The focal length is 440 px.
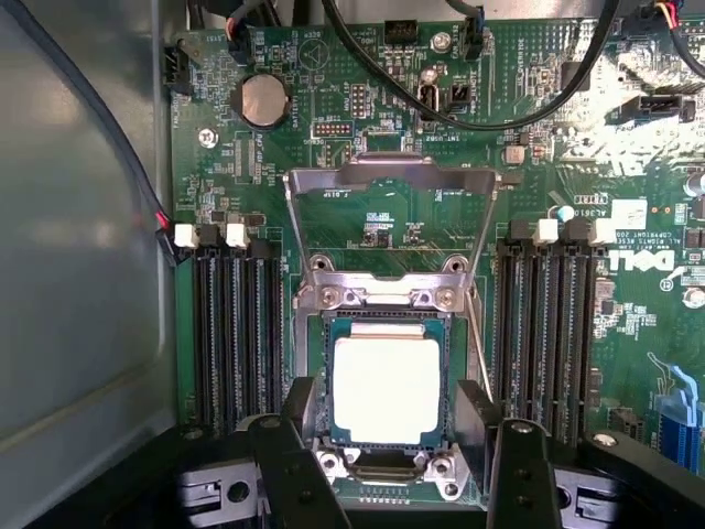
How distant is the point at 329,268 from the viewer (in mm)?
179

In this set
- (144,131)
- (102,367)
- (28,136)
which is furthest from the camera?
(144,131)

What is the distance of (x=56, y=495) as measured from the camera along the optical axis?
12.5 centimetres

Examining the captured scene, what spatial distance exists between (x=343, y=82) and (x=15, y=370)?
14.6 centimetres

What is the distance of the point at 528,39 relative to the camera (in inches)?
6.61

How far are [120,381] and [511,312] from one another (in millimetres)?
150

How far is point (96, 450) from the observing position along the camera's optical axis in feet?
0.47

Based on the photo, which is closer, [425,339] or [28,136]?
[28,136]

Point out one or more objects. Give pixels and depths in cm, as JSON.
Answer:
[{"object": "grey metal-framed socket", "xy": [383, 472], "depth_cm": 18.1}, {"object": "green motherboard", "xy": [551, 143], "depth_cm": 17.0}]

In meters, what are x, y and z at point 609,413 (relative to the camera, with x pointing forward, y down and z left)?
(0.177, 0.059, -0.106)

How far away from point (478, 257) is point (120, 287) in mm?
135

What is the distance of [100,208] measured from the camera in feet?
0.47

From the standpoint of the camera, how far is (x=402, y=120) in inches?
6.87

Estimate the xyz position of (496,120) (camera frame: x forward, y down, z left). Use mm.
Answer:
(171, -59, -57)

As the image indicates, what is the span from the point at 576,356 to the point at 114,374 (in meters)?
0.17

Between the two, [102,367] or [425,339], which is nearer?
[102,367]

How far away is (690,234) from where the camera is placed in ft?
0.55

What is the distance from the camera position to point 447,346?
17.5 cm
